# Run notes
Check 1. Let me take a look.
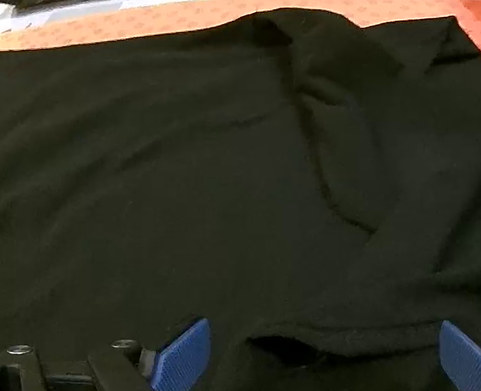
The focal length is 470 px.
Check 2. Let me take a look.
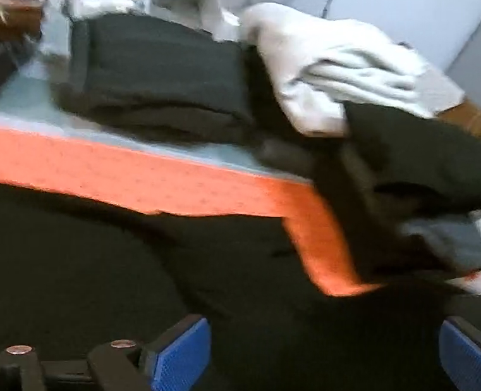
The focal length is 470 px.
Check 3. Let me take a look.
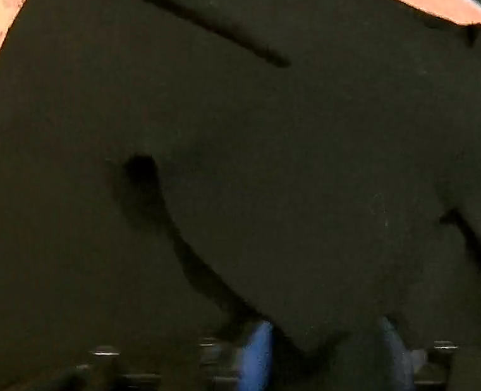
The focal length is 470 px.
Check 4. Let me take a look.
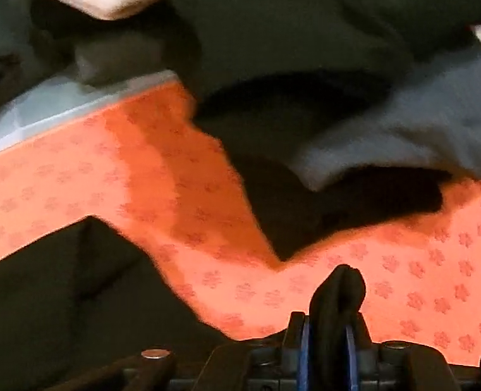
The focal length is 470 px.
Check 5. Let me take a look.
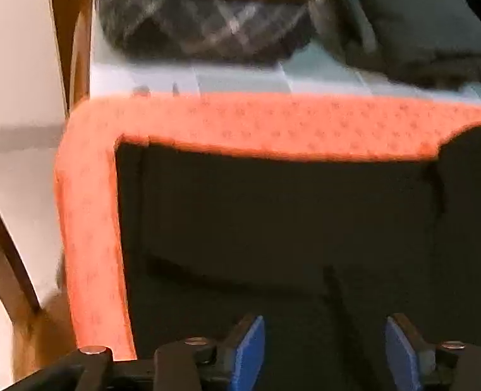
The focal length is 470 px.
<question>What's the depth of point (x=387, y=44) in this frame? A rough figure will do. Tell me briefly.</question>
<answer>Roughly 49 centimeters.</answer>
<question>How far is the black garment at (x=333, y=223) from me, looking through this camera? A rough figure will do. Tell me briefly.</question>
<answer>Around 34 centimeters.</answer>
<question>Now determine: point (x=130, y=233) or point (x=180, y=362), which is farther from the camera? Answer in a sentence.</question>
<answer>It would be point (x=130, y=233).</answer>
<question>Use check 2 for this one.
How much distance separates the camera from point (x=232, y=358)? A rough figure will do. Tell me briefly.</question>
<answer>Estimated at 37 centimeters.</answer>
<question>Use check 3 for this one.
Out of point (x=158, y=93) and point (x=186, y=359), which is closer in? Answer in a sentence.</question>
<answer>The closer one is point (x=186, y=359).</answer>
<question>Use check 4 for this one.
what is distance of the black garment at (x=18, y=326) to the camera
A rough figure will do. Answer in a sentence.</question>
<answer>I'd estimate 23 centimeters.</answer>
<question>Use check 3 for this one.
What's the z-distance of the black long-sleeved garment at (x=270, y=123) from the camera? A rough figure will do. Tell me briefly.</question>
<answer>Roughly 22 centimeters from the viewpoint.</answer>
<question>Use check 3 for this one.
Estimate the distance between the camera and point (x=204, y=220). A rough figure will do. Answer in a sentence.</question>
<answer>I'd say 18 centimeters.</answer>
